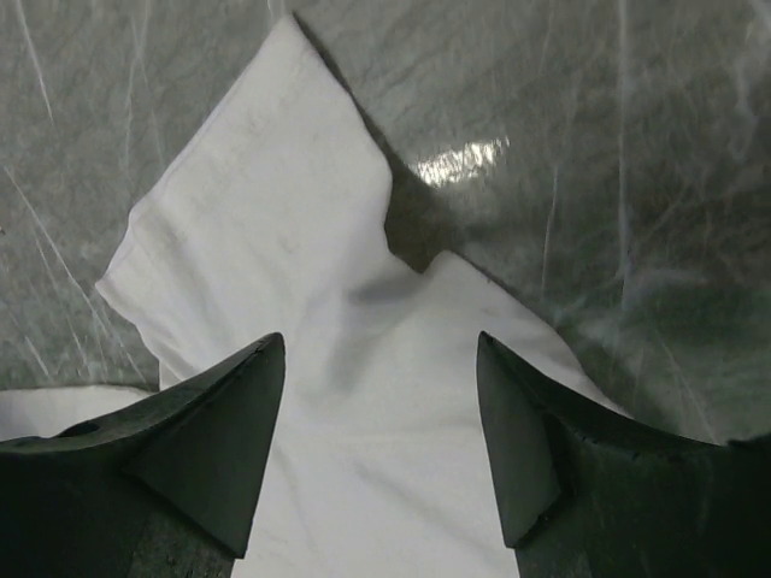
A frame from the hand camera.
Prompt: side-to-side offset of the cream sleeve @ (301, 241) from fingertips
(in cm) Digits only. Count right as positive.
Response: -3.3

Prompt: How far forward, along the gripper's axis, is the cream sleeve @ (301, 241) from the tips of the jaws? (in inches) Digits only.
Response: 2.2

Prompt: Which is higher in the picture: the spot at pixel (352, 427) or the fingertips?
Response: the fingertips

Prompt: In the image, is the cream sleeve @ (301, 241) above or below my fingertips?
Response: above

